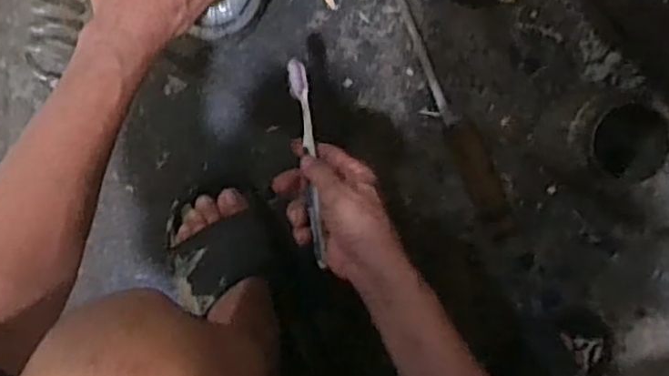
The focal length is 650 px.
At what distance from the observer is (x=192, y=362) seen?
10.18 inches

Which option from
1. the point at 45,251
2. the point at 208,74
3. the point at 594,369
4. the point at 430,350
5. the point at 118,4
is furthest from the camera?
the point at 594,369

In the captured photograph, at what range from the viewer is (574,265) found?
76.9 cm

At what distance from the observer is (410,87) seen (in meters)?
0.728

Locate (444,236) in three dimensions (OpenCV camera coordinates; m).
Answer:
(0.126, 0.055, 0.754)

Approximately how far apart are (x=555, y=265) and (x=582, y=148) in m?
0.175

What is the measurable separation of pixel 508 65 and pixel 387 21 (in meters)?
0.146

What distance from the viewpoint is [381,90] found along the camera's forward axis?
726 mm

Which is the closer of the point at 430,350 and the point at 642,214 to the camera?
the point at 430,350

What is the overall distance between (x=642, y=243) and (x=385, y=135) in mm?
331

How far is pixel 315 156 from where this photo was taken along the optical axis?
0.579 metres

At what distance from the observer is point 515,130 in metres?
0.741

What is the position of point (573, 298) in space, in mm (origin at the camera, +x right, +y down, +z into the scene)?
(277, 127, 770)

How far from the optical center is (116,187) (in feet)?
2.314

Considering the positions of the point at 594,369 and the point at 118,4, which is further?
the point at 594,369

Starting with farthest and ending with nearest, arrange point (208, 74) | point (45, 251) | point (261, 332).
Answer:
point (208, 74)
point (261, 332)
point (45, 251)

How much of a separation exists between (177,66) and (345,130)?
0.650ft

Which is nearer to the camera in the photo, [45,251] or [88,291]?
[45,251]

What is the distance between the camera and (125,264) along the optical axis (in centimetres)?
72.6

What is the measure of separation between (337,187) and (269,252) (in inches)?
8.31

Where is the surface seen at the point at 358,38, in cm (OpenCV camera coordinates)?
(2.6, -16.6, 71.6)

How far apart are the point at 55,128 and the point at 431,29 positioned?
45.2 cm

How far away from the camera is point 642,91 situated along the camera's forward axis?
0.708 meters
